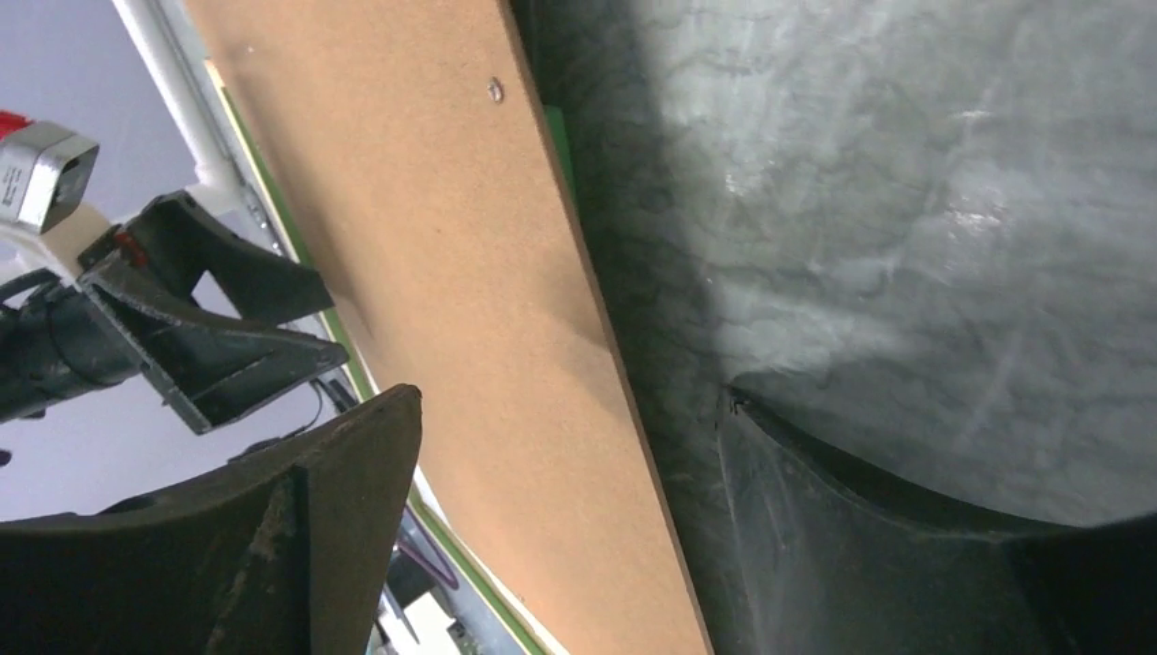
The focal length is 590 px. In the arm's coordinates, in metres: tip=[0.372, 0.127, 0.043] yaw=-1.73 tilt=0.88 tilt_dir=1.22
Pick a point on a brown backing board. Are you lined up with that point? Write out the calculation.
Brown backing board: at (411, 163)
Going straight down, the gripper lands at: (605, 375)
Offset right in the image ≈ -0.095 m
Offset up in the image ≈ 0.025 m
Image right, in the arm's axes = (cos(yaw), sin(yaw)) = (cos(-1.73), sin(-1.73)) = (-0.159, -0.987)
Image up, in the arm's axes = (-sin(yaw), cos(yaw)) = (0.987, -0.159)
Move = offset right × image right + offset up × image up = -0.095 × (-0.159, -0.987) + 0.025 × (0.987, -0.159) = (0.040, 0.090) m
Goal = tip + move = (0.372, 0.127) + (0.040, 0.090) = (0.412, 0.217) m
Length of the move = √(0.040² + 0.090²) = 0.098 m
Lined up (within 0.02 m)? 0.098 ≥ 0.02, so no
